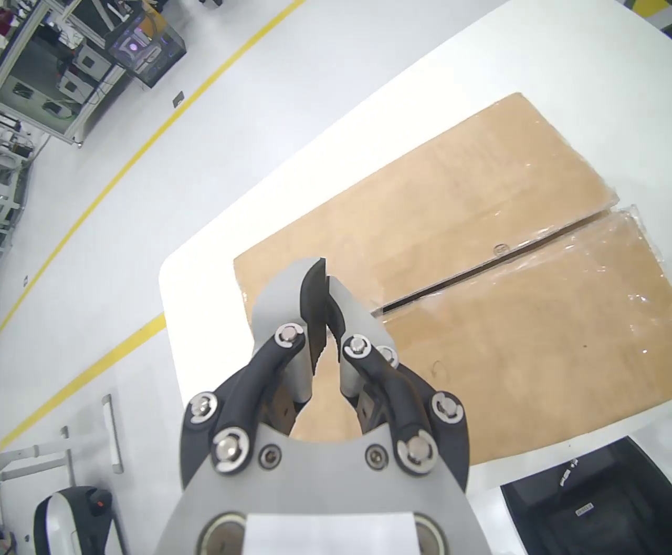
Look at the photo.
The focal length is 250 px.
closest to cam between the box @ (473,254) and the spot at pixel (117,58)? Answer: box @ (473,254)
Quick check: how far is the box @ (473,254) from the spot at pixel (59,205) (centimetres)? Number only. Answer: 375.3
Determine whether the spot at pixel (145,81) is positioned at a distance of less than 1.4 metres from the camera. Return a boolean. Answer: False
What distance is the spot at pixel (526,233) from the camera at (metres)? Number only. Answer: 0.166
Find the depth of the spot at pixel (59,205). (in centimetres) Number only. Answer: 242.3
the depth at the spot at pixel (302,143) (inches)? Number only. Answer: 50.5
